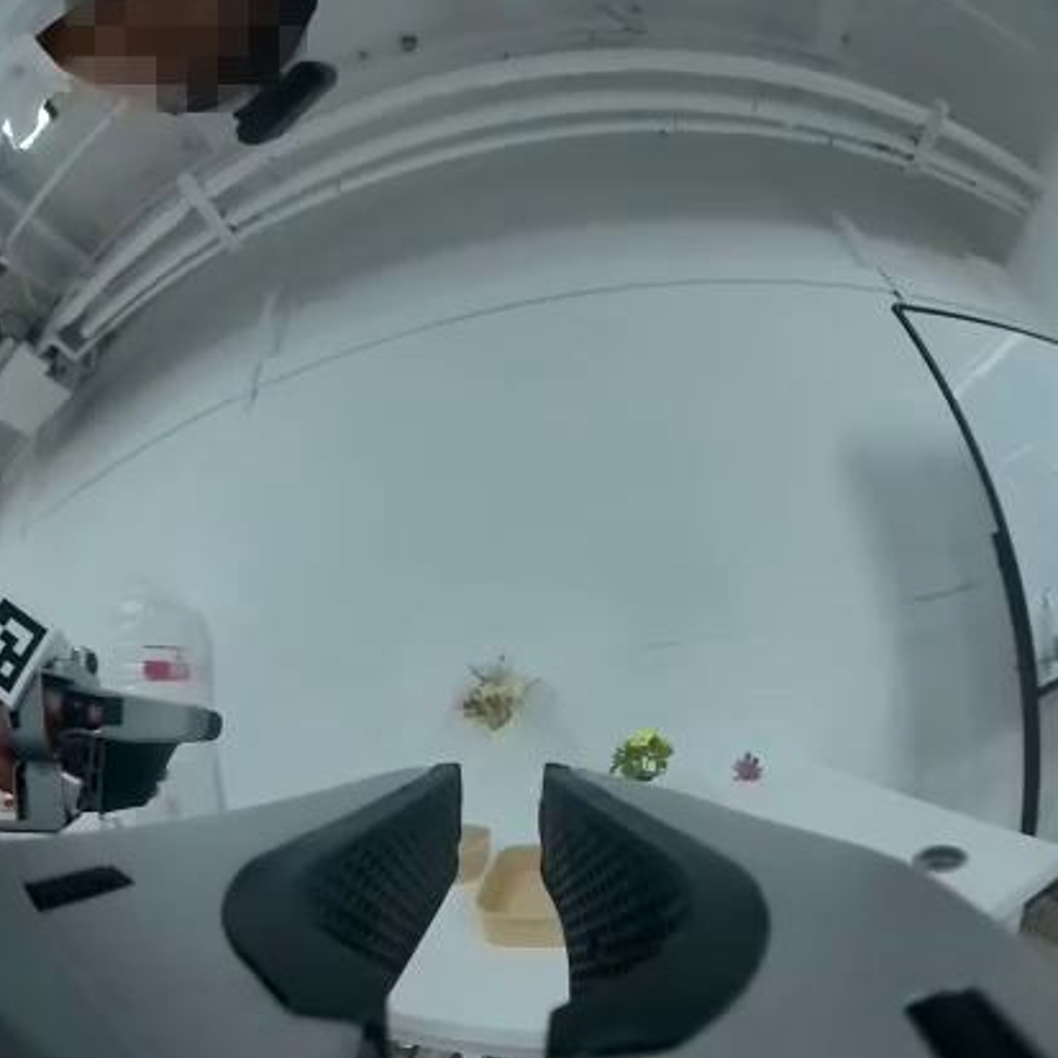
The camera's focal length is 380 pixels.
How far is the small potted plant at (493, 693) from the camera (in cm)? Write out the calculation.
Real span ≈ 13.4 cm
Edge pixels: (479, 721), (509, 662)
Span in pixels = √((509 - 479)² + (721 - 662)²) = 66 px
Depth = focal length × real span / span in pixels = 380 × 13.4 / 66 = 77.2 cm
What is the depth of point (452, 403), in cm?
108.8
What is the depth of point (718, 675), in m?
0.787
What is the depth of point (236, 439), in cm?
124.9
